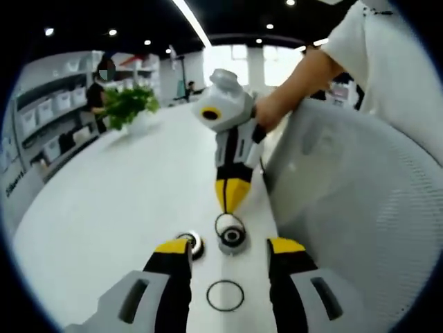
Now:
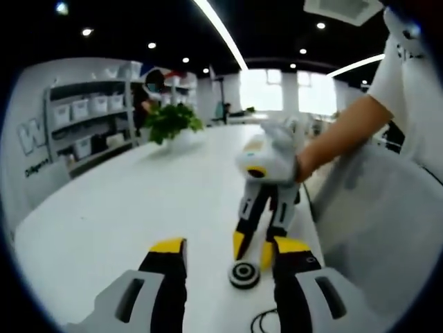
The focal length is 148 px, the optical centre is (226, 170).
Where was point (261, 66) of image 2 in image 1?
[226, 42]
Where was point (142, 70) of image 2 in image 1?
[103, 58]
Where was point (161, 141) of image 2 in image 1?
[121, 126]
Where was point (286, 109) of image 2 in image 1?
[252, 83]
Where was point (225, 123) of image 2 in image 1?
[187, 101]
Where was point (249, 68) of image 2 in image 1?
[213, 45]
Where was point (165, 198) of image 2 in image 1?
[123, 181]
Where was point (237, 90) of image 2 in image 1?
[201, 67]
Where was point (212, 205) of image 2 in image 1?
[164, 181]
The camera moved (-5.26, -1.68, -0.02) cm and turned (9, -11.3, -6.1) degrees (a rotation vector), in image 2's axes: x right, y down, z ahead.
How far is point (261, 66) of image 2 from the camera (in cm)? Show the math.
Same point in image 1: (226, 42)
Lens distortion: too large to triangulate
Estimated depth: about 400.4 cm
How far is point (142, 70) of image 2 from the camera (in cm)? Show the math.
Same point in image 1: (103, 58)
Lens distortion: too large to triangulate
Estimated depth: about 233.9 cm
